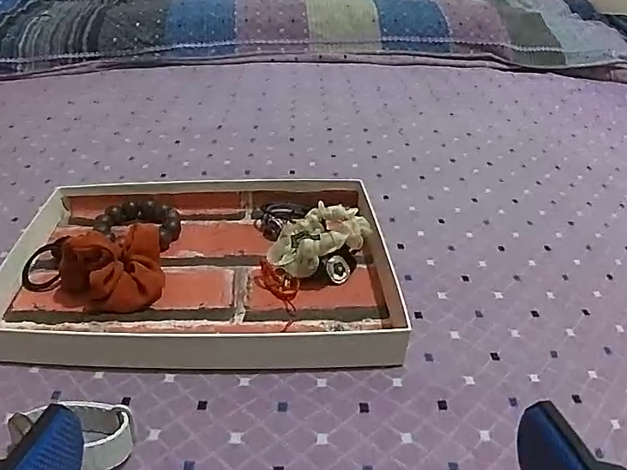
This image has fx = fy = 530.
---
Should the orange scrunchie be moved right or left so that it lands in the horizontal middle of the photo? right
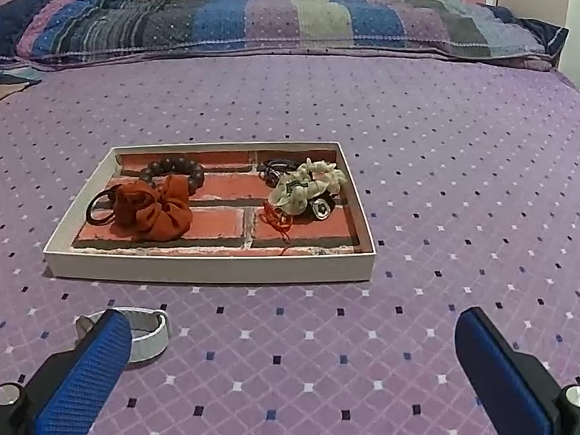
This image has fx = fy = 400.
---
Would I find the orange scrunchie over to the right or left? left
